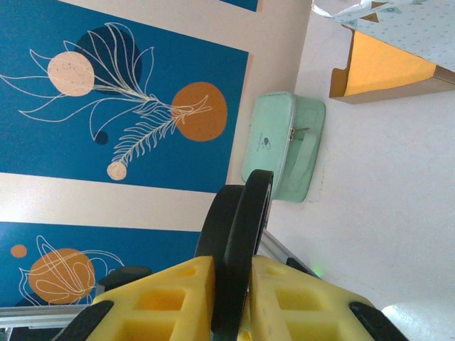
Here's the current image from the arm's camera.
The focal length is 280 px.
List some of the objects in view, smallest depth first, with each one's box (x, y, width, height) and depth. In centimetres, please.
1. light blue patterned box: [313, 0, 142, 71]; 24.3 cm
2. orange cardboard box: [330, 31, 125, 73]; 48.5 cm
3. mint green zipper case: [242, 92, 84, 110]; 61.4 cm
4. blue botanical wall art: [0, 0, 248, 193]; 68.2 cm
5. blue botanical wall art: [0, 222, 199, 86]; 72.3 cm

